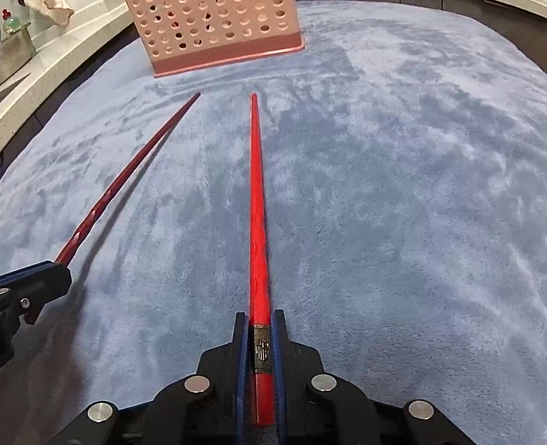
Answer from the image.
Pixel <421, 389> — depth in mm? Answer in JSON.
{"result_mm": 105}
Which of these two is further from the camera: pixel <305, 406>, the holder at <213, 6>? Answer in JSON.
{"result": "holder at <213, 6>"}
Depth reading at pixel <465, 55> in mm? Answer in JSON.
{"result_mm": 259}
In this photo, does pixel <65, 71> lie less than 200 millimetres from the point the shot was taken from? Answer in JSON.
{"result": false}
Could you estimate how far pixel <320, 156> is from the camera in mm? Answer in JSON.
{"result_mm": 194}
Tell me the distance from the viewpoint to pixel <314, 412>. Use mm. Answer in JSON.
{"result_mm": 65}
Checking: how far is pixel <218, 435> from my camera right now in mm? Answer in JSON.
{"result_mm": 57}
